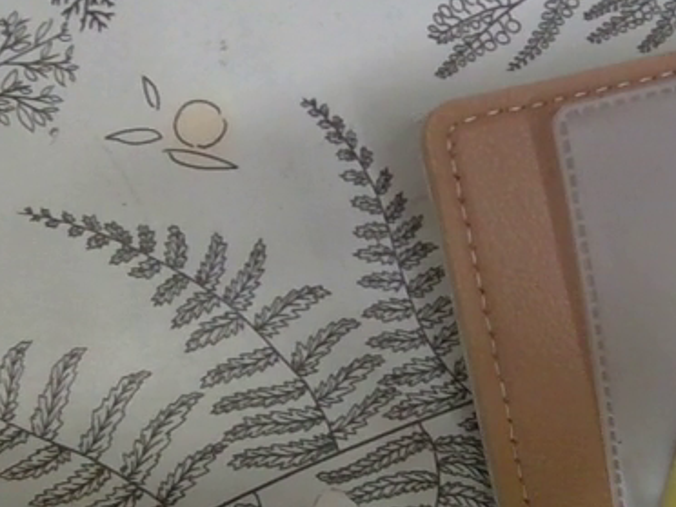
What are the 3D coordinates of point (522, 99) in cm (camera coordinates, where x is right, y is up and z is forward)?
(2.6, 2.2, 10.0)

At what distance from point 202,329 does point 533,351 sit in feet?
0.152

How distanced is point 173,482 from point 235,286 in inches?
1.14

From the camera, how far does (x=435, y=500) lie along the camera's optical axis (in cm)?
10.1

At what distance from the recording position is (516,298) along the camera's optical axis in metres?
0.099

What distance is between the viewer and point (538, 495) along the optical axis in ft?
0.327

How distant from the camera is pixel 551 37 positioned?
0.102m

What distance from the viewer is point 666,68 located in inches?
3.95

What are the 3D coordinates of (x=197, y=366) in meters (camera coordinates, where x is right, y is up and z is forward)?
(-0.020, -0.016, 0.100)

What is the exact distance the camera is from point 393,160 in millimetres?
102

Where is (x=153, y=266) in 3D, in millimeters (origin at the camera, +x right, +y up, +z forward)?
(-26, -2, 100)

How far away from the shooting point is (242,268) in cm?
10.1

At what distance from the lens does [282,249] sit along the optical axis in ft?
0.331

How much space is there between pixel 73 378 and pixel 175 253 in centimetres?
2.3

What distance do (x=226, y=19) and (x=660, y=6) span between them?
2.47 inches

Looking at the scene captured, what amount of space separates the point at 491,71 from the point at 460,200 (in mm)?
20

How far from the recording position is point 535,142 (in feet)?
0.326
